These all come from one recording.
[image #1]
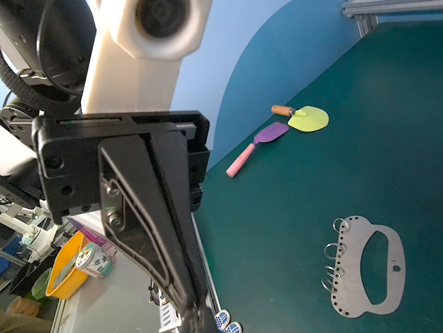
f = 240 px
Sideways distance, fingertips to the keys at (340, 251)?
Right by 23.4 centimetres.

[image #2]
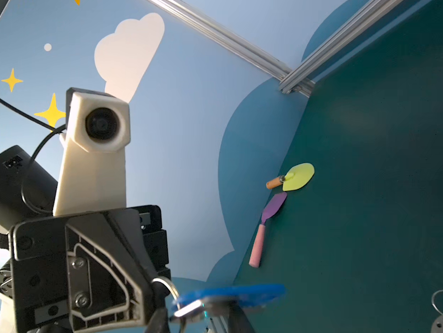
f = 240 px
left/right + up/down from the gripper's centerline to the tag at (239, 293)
Right by 1.6 centimetres / up by 2.0 centimetres.

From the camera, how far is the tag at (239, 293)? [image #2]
Around 8.0 centimetres.

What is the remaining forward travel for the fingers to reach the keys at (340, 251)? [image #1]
Around 22.8 centimetres.

